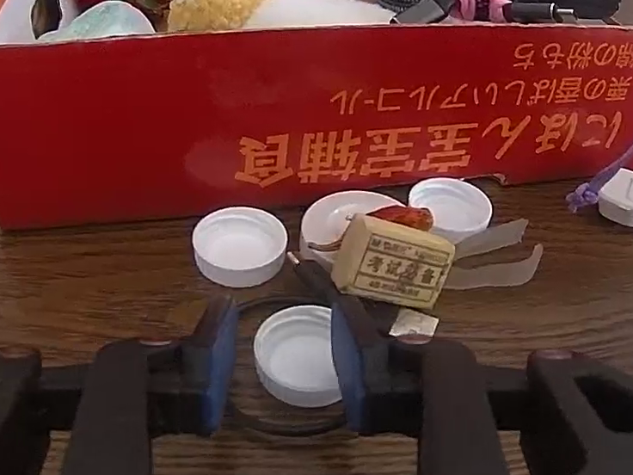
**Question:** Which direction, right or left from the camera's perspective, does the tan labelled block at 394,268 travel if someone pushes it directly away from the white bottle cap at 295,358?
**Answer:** right

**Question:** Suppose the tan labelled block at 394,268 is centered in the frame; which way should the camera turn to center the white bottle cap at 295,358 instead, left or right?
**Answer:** left

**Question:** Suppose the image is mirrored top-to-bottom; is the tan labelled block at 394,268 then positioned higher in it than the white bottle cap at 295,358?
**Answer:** no

